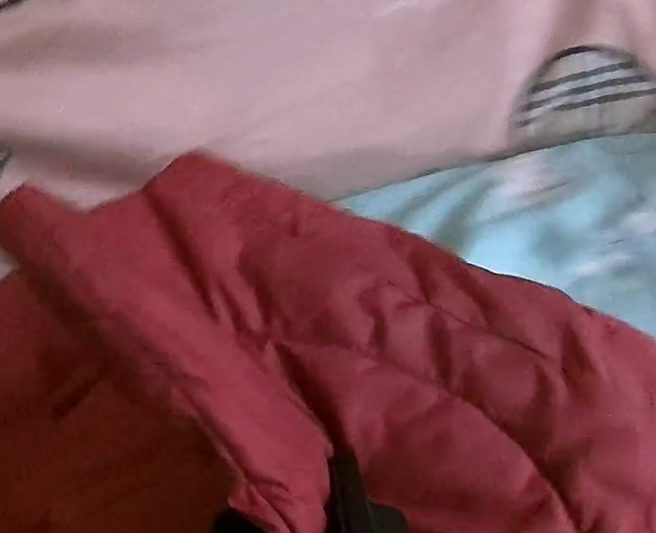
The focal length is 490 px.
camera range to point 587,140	33.9 centimeters.
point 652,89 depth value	31.0 centimeters.
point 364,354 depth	15.1 centimeters.
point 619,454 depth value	11.7 centimeters.
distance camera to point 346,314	15.6 centimeters.
